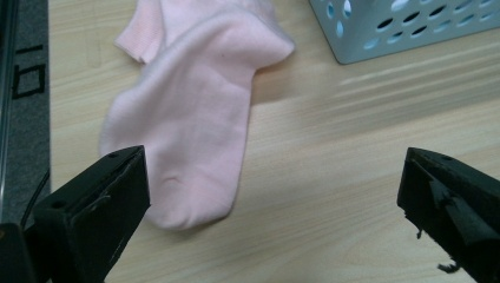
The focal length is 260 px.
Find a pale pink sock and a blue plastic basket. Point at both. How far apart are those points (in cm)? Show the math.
Pale pink sock: pixel (190, 124), depth ≈ 15.5 cm
Blue plastic basket: pixel (406, 28), depth ≈ 14.8 cm
Offset across the image ≈ 13.9 cm
Depth offset = 15.5 − 14.8 = 0.7 cm
Total distance = √(offset across the image² + depth offset²) = √(13.9² + 0.7²) = 13.9 cm
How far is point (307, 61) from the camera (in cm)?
17.6
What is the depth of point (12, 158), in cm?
82.4
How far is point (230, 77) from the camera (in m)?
0.163
